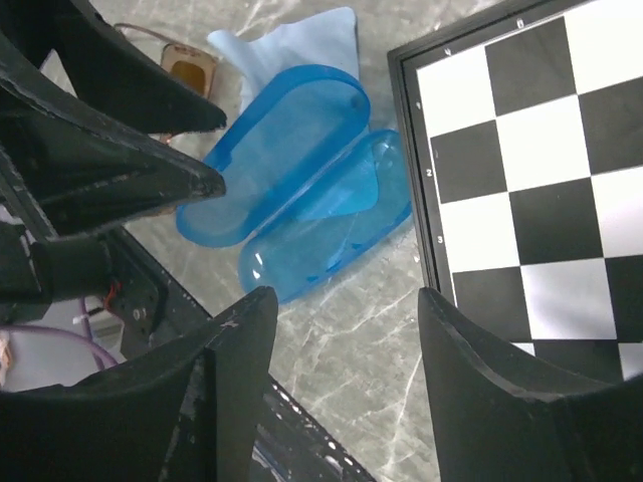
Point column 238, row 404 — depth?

Roughly 106 mm.

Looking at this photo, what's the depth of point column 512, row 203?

That's 198 mm.

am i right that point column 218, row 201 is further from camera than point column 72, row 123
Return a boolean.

true

